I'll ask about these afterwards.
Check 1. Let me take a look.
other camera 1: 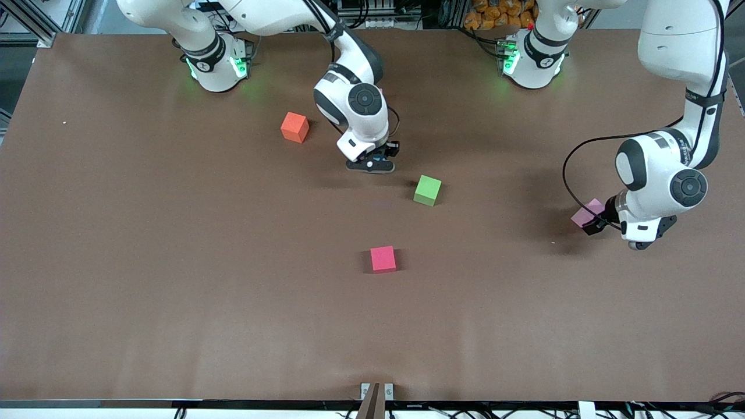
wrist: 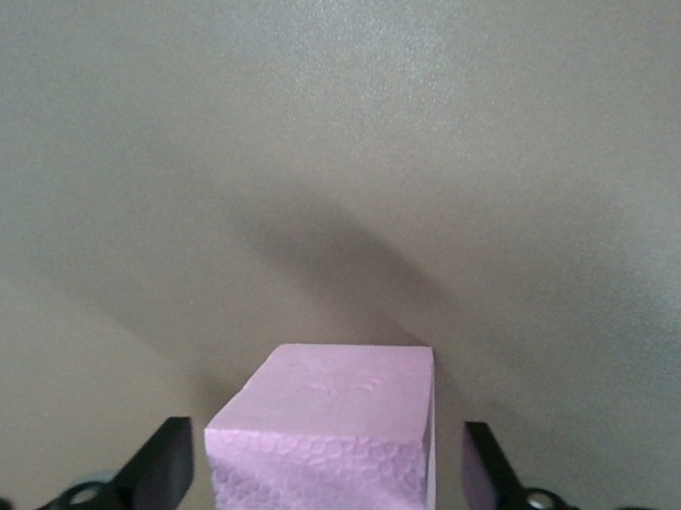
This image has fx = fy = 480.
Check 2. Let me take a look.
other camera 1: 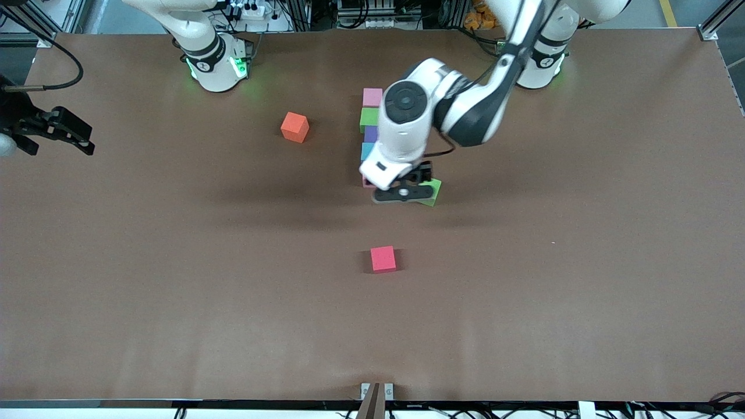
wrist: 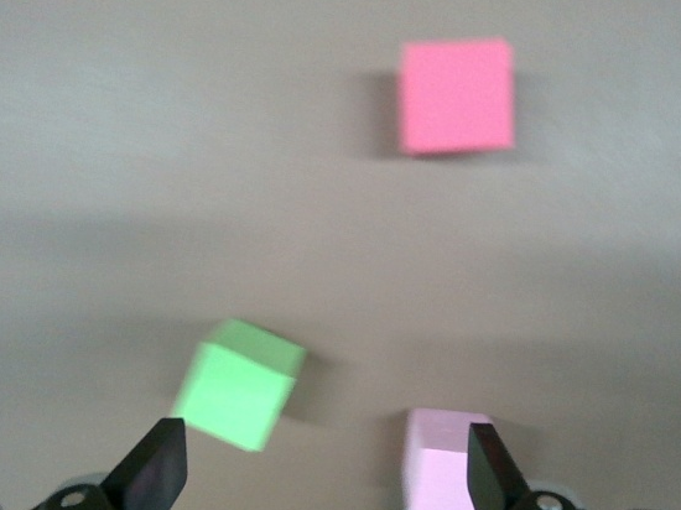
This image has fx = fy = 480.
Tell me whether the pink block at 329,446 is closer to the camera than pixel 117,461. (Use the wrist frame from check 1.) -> yes
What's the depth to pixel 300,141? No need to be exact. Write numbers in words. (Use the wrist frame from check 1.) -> seventeen centimetres
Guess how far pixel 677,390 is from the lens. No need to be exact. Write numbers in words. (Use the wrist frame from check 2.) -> thirty-six centimetres
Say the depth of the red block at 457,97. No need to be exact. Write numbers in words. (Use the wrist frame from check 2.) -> twenty-eight centimetres
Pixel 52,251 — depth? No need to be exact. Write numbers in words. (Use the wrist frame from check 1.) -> twenty centimetres
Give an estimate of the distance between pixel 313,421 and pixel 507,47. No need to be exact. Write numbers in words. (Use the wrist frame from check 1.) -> thirteen centimetres
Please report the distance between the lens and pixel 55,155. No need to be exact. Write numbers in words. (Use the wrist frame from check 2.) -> thirty-seven centimetres
